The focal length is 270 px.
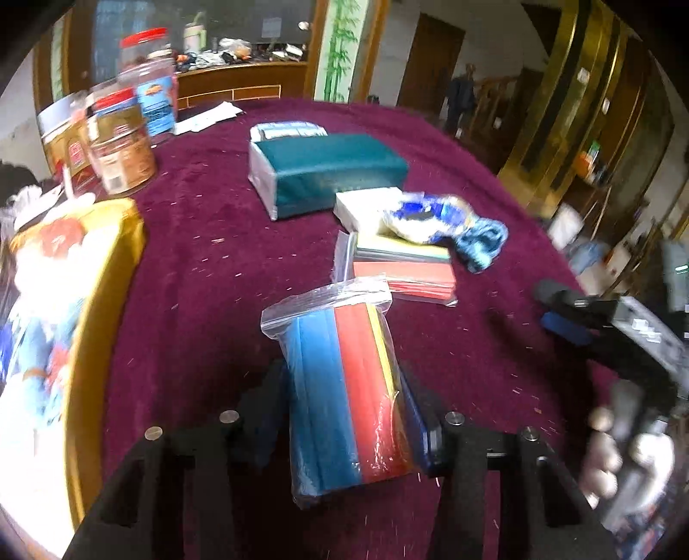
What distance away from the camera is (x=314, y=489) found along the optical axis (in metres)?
0.075

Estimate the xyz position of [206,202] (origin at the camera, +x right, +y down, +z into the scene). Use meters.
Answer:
(-0.138, -0.098, 0.237)

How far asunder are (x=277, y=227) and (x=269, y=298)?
0.079 meters

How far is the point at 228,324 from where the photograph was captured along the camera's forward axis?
0.164 metres

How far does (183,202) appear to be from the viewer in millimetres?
233

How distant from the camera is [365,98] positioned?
0.986 metres

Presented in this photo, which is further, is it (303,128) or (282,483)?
(303,128)

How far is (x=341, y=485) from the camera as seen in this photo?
76mm

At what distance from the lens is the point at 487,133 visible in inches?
92.84

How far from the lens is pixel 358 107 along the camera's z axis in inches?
20.70

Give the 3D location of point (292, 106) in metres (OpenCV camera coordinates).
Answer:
(-0.108, -0.428, 0.475)

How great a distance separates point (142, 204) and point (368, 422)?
310 millimetres

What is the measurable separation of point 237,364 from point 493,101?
3588 millimetres

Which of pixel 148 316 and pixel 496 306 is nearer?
pixel 148 316

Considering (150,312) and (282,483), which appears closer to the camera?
(282,483)

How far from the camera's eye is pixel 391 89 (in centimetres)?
334.6

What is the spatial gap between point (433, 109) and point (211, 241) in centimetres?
509.2

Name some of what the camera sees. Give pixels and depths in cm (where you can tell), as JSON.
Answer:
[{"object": "yellow-rimmed pack", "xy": [65, 323]}, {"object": "light blue knitted cloth", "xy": [482, 241], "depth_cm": 21.8}, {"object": "white pack", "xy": [362, 207], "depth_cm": 22.6}, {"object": "teal tissue pack", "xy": [327, 172], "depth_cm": 21.3}, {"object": "maroon tablecloth", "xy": [194, 280], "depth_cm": 18.0}]
